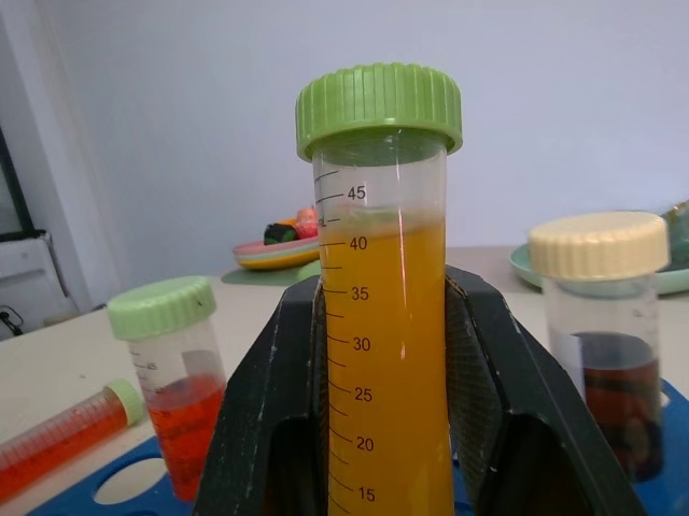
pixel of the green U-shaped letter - not visible
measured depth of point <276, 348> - 3 inches
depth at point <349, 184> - 3 inches
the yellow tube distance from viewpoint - 3 inches
